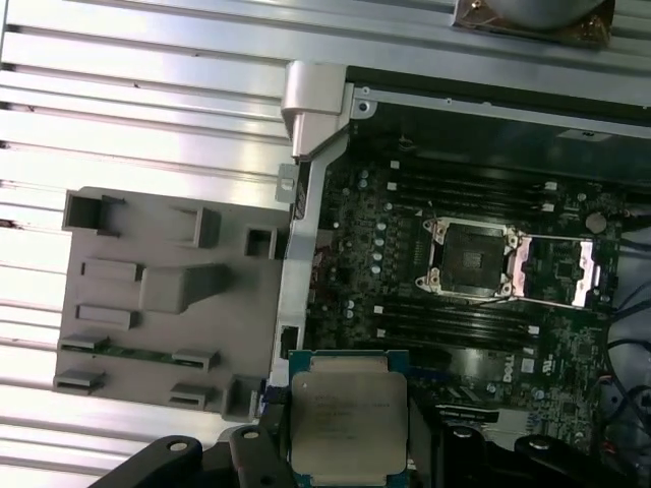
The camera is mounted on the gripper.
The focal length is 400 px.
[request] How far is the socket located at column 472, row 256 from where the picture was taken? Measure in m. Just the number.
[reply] 0.388
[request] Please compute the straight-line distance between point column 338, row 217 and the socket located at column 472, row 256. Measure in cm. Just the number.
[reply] 13.5
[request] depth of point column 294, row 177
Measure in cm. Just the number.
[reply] 25.5
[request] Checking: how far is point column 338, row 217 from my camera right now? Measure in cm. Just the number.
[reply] 39.1
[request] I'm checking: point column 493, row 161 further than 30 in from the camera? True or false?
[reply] False.
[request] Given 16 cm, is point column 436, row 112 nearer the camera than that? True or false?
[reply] False.
